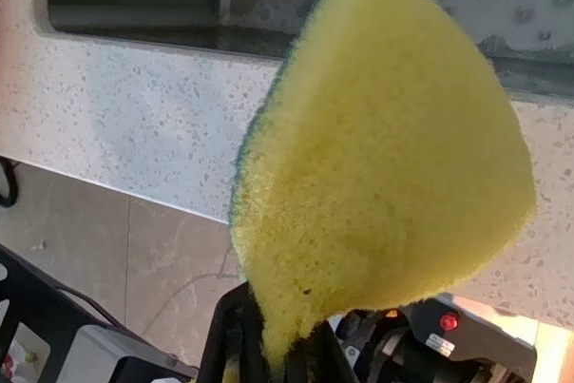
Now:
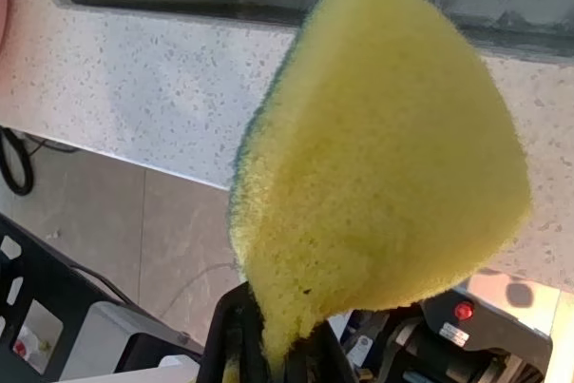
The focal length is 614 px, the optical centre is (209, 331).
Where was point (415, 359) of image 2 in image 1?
[402, 369]
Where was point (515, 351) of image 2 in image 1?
[500, 360]
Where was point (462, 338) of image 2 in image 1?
[448, 349]
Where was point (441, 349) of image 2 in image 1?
[427, 359]
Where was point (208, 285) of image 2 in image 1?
[195, 295]
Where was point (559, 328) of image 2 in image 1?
[543, 338]
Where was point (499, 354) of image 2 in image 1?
[485, 364]
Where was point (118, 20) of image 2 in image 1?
[100, 49]
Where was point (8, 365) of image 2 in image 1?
out of view
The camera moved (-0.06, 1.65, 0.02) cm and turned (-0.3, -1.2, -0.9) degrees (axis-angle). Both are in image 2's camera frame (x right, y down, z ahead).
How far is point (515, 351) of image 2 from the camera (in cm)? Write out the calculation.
In image 1: (500, 360)
Lens distortion: small
Without the rotation = (500, 360) rotated by (0.3, 1.2, 0.9) degrees = (515, 362)
Disparity in y = 362 − 351 = 11 px
Pixels from centre = 362 − 331 = 31 px
Depth = (focal length × move down − pixels from centre × move ahead) ÷ disparity = (614 × 1.65 − 31 × 0.02) ÷ 11 = (1013.1 − 0.62) ÷ 11 = 1012.48 ÷ 11 = 92.0 cm
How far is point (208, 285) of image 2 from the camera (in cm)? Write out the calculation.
In image 1: (195, 295)
Lens distortion: small
Without the rotation = (195, 295) rotated by (0.3, 1.2, 0.9) degrees = (208, 292)
Disparity in y = 292 − 285 = 7 px, too small to triangulate
Depth by eye ≈ 158.2 cm
